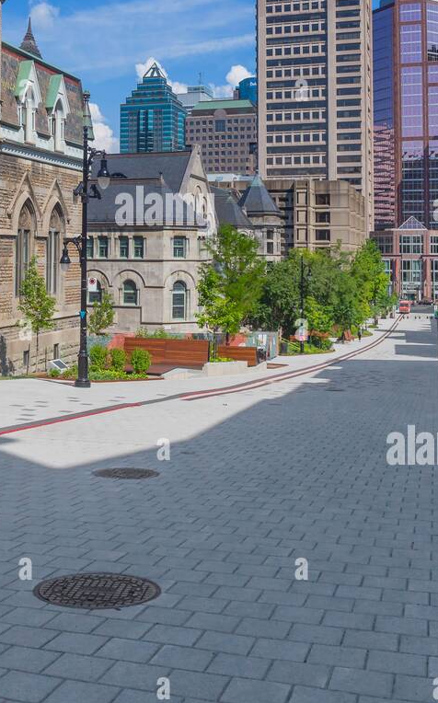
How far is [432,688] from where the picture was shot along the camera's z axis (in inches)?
230

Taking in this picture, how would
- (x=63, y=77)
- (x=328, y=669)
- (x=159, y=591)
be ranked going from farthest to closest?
(x=63, y=77)
(x=159, y=591)
(x=328, y=669)

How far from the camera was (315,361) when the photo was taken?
4511cm

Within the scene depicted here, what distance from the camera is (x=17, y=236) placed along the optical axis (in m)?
35.9

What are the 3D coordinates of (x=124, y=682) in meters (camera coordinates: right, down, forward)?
(-0.66, 2.26, 5.71)

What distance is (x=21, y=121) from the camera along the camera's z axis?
36171 millimetres

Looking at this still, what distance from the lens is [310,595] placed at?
7.57 m

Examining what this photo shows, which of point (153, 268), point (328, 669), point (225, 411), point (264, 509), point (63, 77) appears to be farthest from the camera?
point (153, 268)

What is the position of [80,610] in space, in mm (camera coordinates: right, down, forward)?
(-1197, 2195, 6958)

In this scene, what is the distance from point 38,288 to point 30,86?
33.2 ft

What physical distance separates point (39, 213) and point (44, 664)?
1346 inches

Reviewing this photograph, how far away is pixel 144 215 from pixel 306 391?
2890 cm

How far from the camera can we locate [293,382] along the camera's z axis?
31064mm

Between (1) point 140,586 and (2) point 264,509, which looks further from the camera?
(2) point 264,509

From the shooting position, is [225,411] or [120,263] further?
[120,263]

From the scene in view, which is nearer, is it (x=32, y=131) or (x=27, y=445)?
(x=27, y=445)

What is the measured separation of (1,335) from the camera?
114 feet

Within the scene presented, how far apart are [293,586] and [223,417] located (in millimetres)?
11882

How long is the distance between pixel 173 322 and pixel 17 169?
19.5 m

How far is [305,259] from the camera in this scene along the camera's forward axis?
230ft

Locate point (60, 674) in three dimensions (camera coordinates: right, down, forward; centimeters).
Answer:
(-113, 226, 579)

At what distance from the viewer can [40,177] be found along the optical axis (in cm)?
3778

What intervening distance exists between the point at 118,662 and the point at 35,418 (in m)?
12.3
